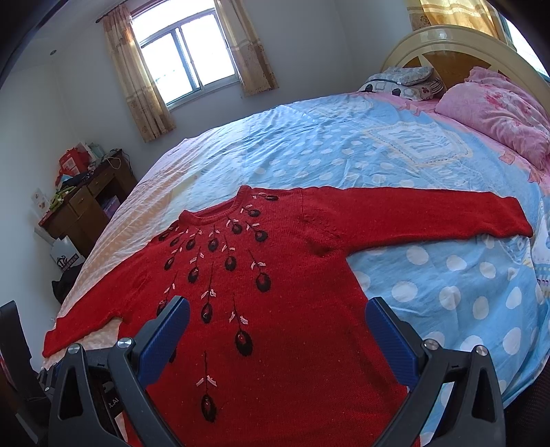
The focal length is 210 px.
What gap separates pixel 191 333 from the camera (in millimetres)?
223

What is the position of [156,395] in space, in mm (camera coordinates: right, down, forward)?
(-147, 194, 171)

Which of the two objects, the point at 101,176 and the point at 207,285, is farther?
the point at 101,176

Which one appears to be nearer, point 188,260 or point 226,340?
point 226,340

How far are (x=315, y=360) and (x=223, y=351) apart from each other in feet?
0.321

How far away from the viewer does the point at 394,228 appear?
9.95 inches

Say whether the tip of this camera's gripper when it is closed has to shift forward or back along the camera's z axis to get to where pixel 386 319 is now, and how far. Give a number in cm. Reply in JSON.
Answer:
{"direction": "back", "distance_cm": 4.6}

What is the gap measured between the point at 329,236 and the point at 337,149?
1.022 feet

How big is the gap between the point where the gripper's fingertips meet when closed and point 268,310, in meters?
0.105

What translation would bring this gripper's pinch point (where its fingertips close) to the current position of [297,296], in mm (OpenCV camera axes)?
(22, 30, 96)

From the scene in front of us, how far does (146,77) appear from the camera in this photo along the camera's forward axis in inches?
53.18

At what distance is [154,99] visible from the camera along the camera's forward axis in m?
1.534

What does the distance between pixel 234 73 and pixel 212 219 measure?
2.079 m

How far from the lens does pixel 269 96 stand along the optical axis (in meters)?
1.806

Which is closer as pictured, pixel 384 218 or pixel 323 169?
pixel 384 218

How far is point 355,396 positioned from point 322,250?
17.7 cm

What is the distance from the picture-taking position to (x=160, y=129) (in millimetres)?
1736

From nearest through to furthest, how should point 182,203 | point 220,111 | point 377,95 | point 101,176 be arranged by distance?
point 182,203 < point 377,95 < point 101,176 < point 220,111

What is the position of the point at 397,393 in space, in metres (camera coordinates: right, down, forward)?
(0.108, 0.141, 0.126)

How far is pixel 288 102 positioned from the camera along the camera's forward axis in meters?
1.855

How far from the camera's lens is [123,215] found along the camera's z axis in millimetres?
568

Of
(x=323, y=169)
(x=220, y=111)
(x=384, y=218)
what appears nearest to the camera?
(x=384, y=218)

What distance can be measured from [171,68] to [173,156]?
1.462 meters

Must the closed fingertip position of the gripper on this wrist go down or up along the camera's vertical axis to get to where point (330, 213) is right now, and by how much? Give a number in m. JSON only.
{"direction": "up", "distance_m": 0.071}

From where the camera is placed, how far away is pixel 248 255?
29.7cm

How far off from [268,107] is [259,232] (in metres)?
2.048

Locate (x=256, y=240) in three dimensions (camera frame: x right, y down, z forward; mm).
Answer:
(-30, 7, 313)
